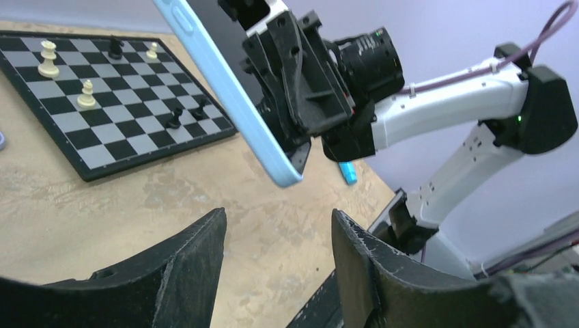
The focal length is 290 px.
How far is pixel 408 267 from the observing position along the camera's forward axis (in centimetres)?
7.7

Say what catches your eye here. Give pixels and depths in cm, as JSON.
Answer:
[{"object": "phone case", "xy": [225, 82], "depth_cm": 12.4}]

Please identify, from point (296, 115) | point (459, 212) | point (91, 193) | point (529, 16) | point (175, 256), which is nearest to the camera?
point (175, 256)

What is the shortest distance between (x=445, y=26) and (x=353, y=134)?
1.764 ft

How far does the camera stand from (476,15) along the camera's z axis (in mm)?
655

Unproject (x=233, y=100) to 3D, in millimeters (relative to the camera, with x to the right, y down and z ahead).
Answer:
(-26, -28, 126)

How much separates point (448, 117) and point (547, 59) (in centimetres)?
46.8

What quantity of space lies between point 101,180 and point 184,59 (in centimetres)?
42.0

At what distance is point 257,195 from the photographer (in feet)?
1.853

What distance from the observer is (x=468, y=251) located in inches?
31.80

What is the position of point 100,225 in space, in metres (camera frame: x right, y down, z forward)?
(-0.253, 0.077, 0.380)

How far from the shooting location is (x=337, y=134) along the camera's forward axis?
0.349 m

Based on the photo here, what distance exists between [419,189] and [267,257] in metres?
0.295

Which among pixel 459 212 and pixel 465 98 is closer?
pixel 465 98

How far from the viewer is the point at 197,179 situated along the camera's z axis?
51.2 centimetres

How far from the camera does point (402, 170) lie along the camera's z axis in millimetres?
850

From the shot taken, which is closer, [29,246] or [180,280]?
[180,280]

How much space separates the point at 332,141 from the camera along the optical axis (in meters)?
0.355
